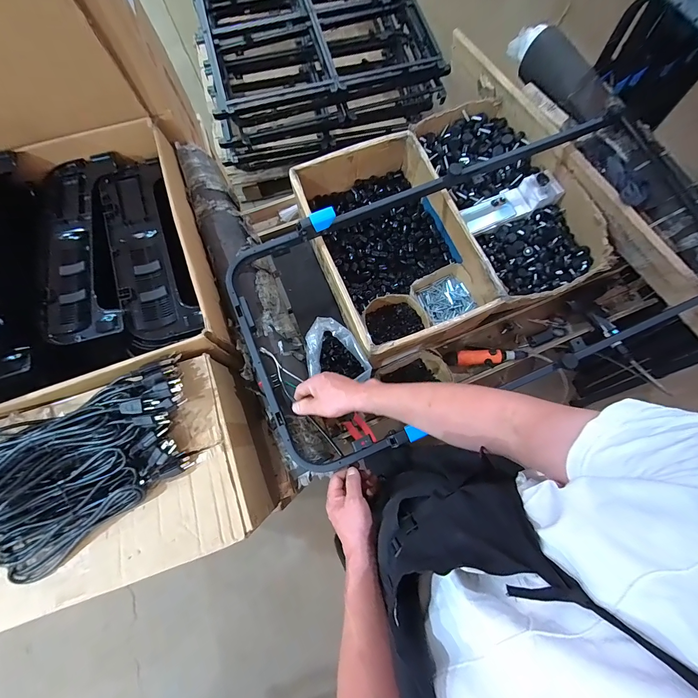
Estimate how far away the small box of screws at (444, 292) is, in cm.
85.2
